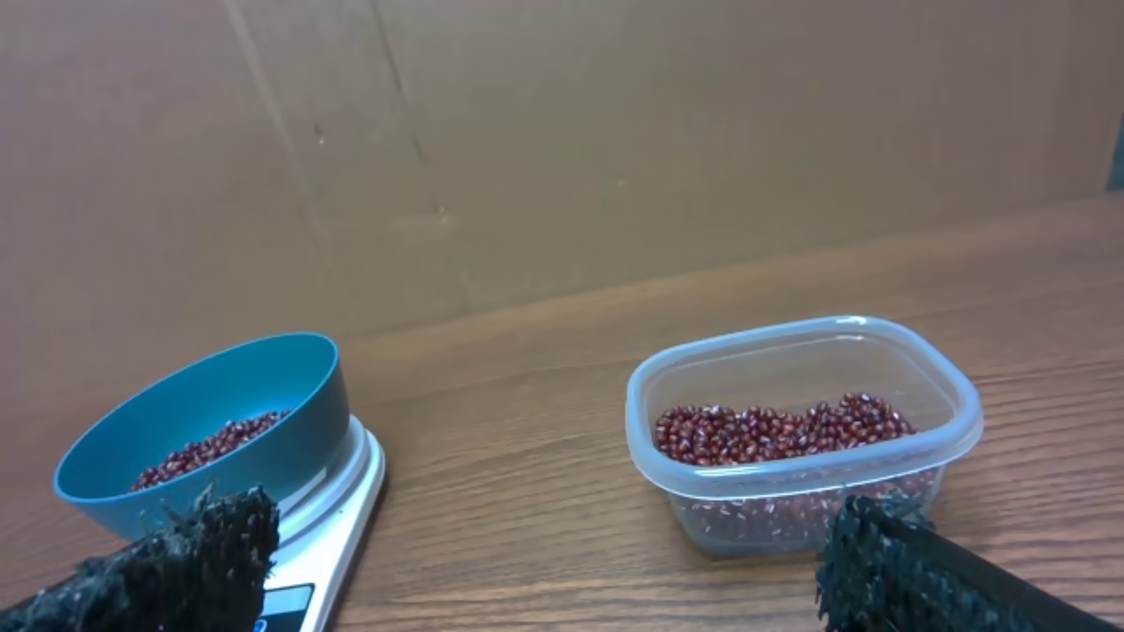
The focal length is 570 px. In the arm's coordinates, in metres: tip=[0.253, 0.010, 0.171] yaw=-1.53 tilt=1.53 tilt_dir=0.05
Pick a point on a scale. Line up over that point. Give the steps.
Scale: at (325, 509)
Where the gripper would land: below the image
Error right in the image ≈ -0.184 m
Error up in the image ≈ 0.189 m
Image right, in the arm's axes = (cos(yaw), sin(yaw)) = (cos(-1.53), sin(-1.53)) = (0.041, -0.999)
Image up, in the arm's axes = (-sin(yaw), cos(yaw)) = (0.999, 0.041)
Move = error right × image right + error up × image up = -0.184 × (0.041, -0.999) + 0.189 × (0.999, 0.041) = (0.181, 0.192) m
New position = tip + move = (0.253, 0.010) + (0.181, 0.192) = (0.434, 0.202) m
Length of the move = √(0.181² + 0.192²) = 0.264 m
Lined up before moving (within 0.02 m)? 0.264 ≥ 0.02, so no
